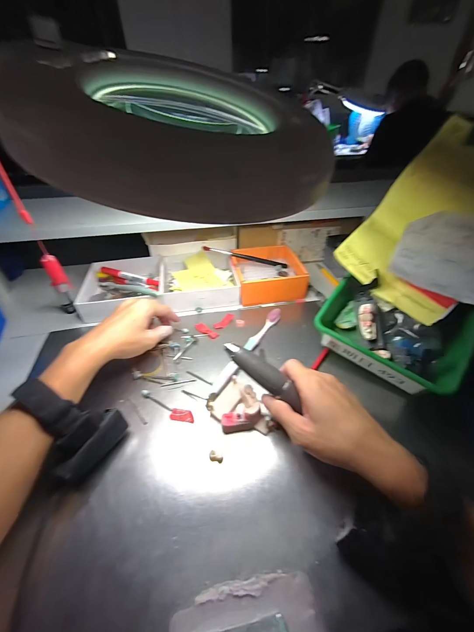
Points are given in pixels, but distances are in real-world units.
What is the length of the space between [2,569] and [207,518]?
15.9cm

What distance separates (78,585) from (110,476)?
2.95 inches

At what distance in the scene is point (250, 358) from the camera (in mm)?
273

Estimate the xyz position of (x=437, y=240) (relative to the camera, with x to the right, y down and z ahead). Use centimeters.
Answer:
(23.5, -8.9, 30.1)

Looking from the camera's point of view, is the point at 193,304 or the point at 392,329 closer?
the point at 392,329

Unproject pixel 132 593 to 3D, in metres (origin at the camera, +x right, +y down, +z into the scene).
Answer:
(-0.080, 0.212, 0.195)

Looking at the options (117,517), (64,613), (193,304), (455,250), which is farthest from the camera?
(193,304)

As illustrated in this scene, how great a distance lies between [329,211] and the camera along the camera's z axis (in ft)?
1.51

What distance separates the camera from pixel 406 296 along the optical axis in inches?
12.76

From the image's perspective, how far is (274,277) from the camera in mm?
474

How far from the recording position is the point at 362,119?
1621 mm

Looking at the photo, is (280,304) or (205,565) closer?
(205,565)

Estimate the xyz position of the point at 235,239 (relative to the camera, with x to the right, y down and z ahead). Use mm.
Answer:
(-4, -155, 522)

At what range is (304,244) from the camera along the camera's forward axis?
0.54 meters

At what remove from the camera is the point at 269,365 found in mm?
273

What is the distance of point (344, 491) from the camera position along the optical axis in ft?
0.77

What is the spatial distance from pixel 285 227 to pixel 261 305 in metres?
0.16

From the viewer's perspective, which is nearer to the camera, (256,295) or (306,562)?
(306,562)

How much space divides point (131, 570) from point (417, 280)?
0.42 m

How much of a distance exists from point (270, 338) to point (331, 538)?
0.23 meters

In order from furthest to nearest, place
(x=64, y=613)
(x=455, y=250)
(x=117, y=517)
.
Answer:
(x=455, y=250) > (x=117, y=517) > (x=64, y=613)

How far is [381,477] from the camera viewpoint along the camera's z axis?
19.4cm

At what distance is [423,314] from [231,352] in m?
0.23
